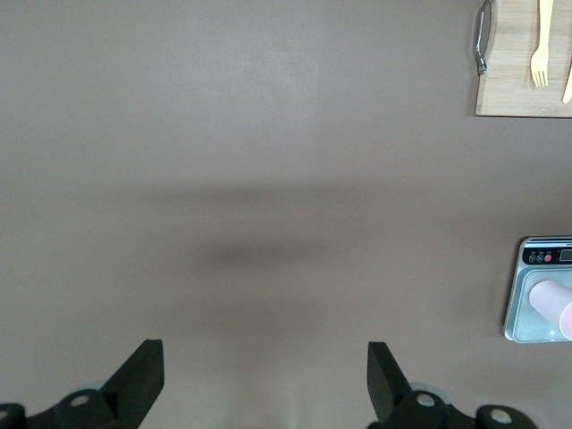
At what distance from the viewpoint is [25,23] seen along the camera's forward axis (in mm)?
456

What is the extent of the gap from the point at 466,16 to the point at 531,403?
0.74 m

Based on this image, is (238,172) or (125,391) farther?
(238,172)

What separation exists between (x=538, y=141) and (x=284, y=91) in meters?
0.42

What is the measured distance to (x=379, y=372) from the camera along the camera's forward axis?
0.13m

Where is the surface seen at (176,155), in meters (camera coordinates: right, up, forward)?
(-0.168, 0.095, 0.517)

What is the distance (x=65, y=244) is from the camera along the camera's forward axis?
53.8 centimetres

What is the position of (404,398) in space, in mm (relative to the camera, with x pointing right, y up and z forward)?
(37, -57, 110)

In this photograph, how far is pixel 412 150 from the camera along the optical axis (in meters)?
0.55

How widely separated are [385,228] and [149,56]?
1.444 feet

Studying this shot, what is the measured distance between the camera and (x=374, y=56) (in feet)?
1.65

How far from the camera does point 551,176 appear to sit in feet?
1.89

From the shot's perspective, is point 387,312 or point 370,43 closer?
point 370,43

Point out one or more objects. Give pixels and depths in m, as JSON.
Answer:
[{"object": "board", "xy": [515, 86], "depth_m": 0.522}, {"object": "scale", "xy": [522, 323], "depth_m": 0.616}]

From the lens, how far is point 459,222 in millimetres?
584

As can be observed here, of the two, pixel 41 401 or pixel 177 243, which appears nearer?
pixel 177 243

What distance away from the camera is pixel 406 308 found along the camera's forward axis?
620mm

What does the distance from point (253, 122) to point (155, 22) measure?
186 mm
